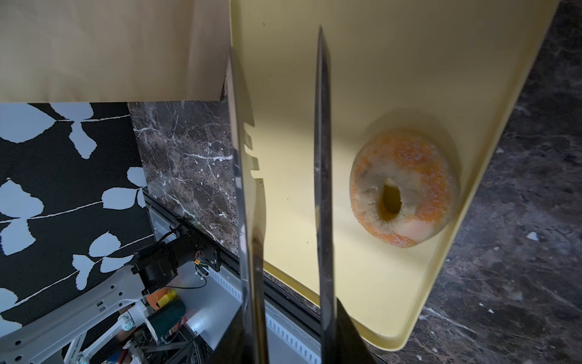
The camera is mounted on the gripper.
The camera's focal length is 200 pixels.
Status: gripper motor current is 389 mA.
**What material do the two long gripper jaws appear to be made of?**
Shiny metal

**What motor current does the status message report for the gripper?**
The reported gripper motor current is 389 mA.

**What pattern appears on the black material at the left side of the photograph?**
It bears a pattern of white leaves on thin stems.

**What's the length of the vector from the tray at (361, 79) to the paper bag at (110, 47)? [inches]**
9.5 inches

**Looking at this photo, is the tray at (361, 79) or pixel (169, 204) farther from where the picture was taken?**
Pixel (169, 204)

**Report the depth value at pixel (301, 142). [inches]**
9.8 inches

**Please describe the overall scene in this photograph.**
A pair of long gripper jaws extends over a yellow tray that holds a round, ring-shaped item resembling a bagel. The tray rests on a dark, veined surface, with a plain brown paper-like object at the upper left. Dark fabric with a pale design and some mechanical equipment are visible at the left and lower left.

